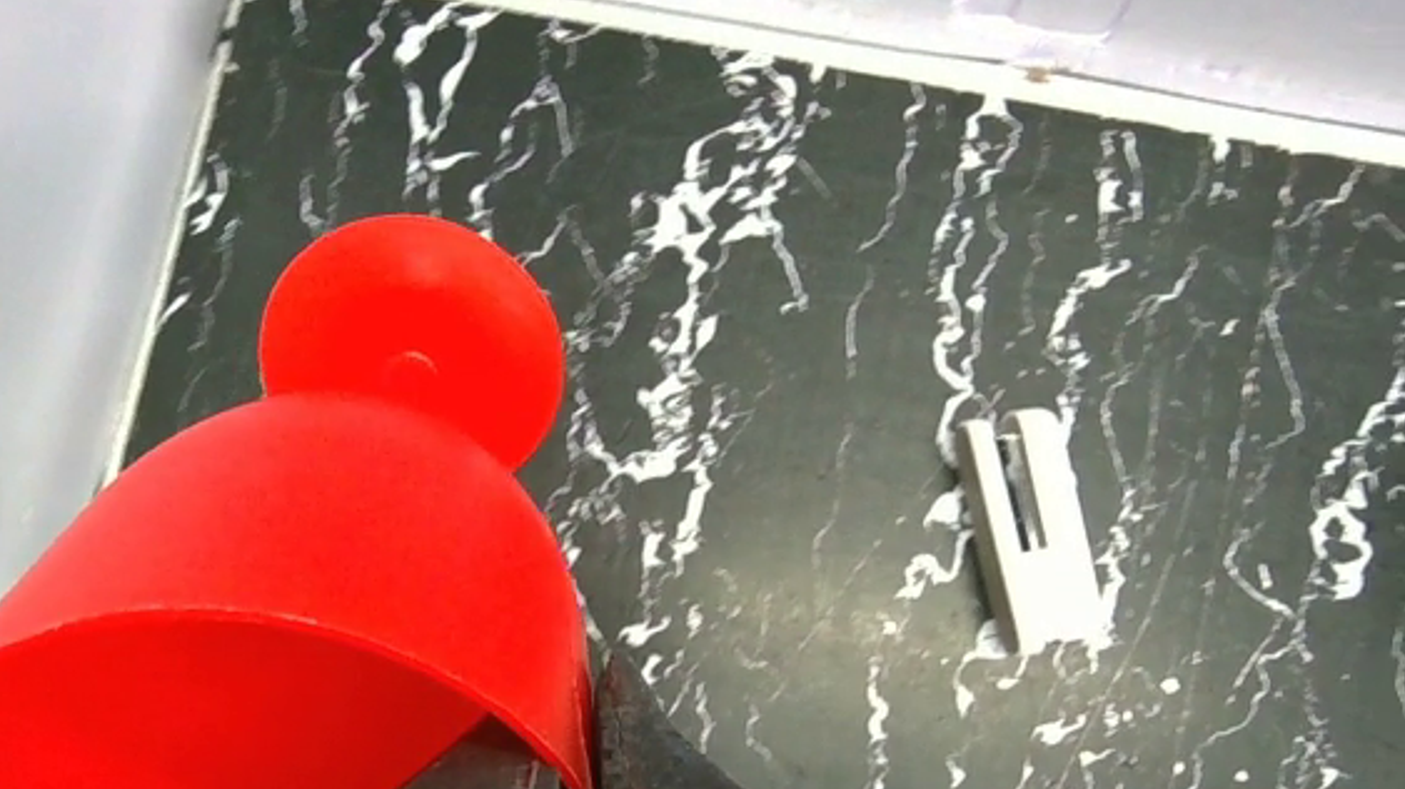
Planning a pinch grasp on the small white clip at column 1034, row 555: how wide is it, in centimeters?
roughly 4.3 centimeters
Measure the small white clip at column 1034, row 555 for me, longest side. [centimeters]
roughly 10.0 centimeters
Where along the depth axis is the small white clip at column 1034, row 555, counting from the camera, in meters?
roughly 0.412 meters
